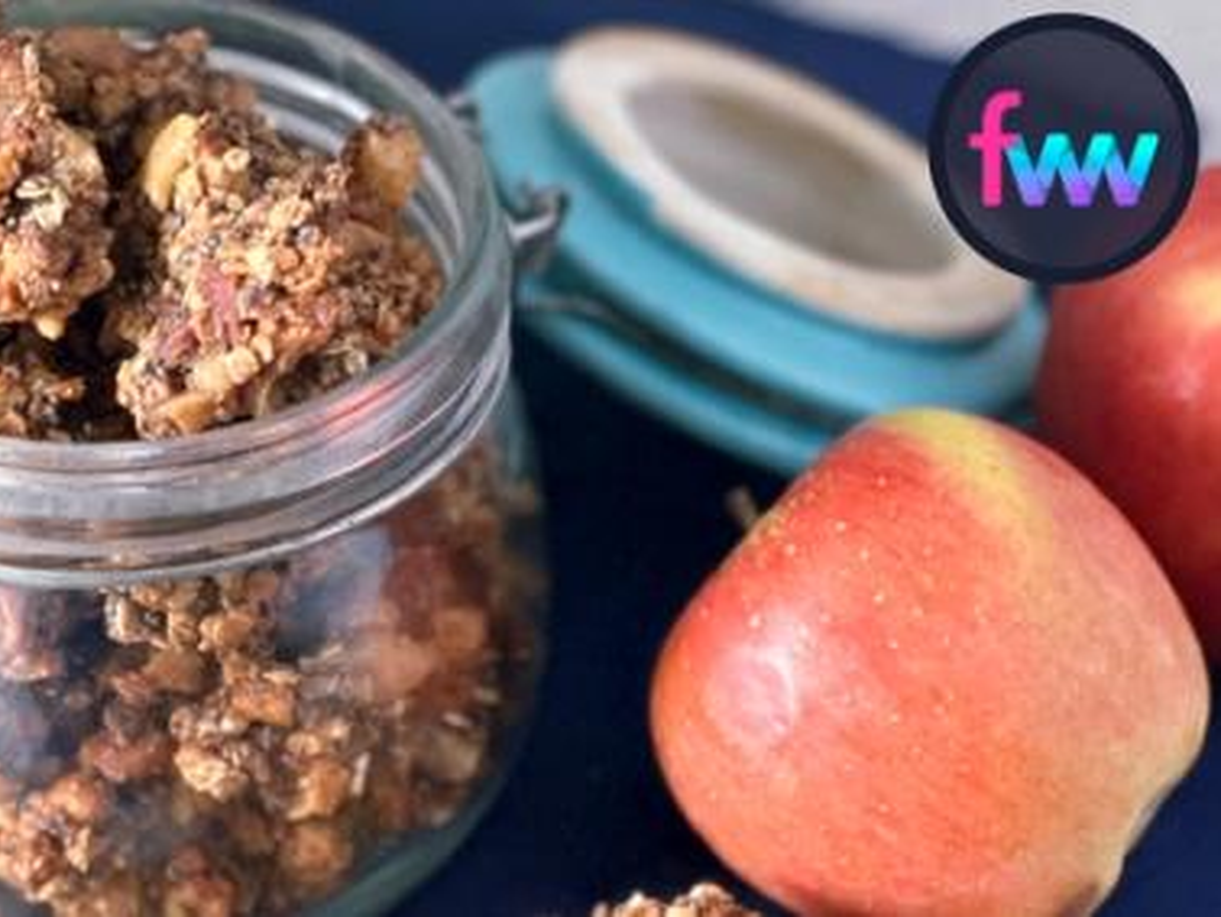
Please report the distance between the lens and the jar lid at pixel 723,306.
Answer: 53.4 centimetres
Length of the jar lid at pixel 723,306?
Answer: 9.5 centimetres
